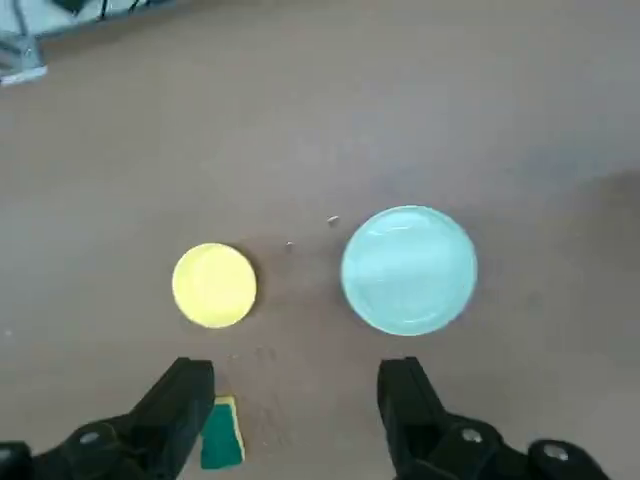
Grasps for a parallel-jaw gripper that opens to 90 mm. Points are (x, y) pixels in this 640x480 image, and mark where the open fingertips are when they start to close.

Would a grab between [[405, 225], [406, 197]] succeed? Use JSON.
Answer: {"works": true}

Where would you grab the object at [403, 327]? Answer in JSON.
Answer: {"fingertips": [[419, 302], [448, 336]]}

